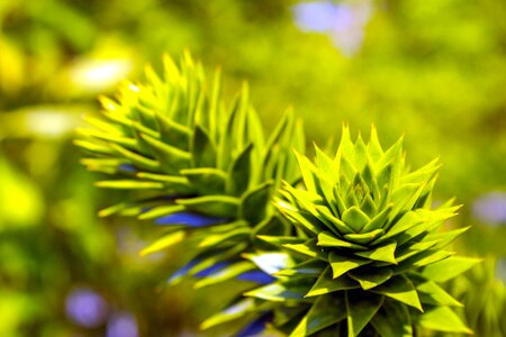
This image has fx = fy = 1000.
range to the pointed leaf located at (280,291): 18.8 inches
